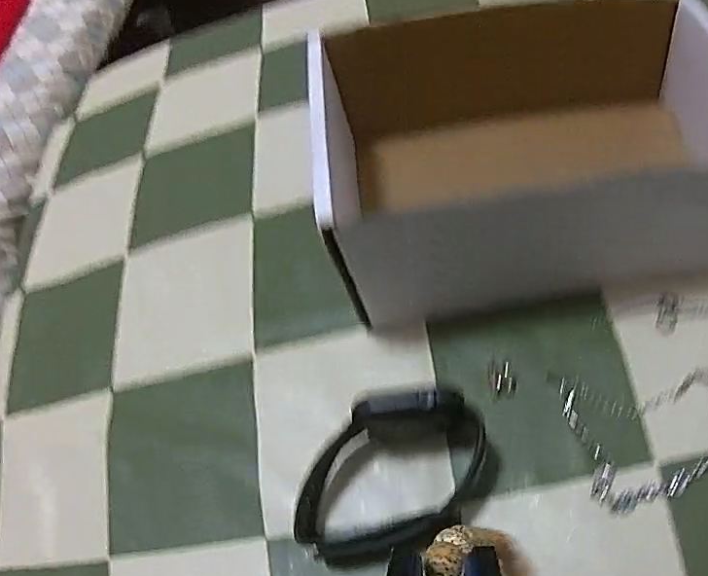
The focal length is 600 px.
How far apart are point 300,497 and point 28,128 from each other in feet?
1.401

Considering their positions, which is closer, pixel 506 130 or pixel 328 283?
pixel 328 283

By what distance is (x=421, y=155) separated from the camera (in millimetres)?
298

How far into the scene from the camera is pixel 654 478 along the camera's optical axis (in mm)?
190

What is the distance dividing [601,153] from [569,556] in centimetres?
19.3

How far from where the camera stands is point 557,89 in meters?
0.288

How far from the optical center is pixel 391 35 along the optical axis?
26.2cm

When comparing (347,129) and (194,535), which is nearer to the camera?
(194,535)

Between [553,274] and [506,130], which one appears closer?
[553,274]

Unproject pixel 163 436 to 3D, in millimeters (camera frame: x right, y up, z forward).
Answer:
(-85, -61, 247)

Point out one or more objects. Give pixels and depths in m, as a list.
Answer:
- open white cardboard box [560, 243]: 0.211 m
- black wristband [395, 472]: 0.215 m

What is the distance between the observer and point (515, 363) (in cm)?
22.8

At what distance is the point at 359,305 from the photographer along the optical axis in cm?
23.5

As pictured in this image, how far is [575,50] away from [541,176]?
7.0 centimetres

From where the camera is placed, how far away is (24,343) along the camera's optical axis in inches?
11.85

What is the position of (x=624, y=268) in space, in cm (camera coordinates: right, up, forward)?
(10.9, 1.1, 22.6)

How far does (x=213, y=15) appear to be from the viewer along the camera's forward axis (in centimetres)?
136.2

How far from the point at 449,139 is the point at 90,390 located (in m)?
0.218
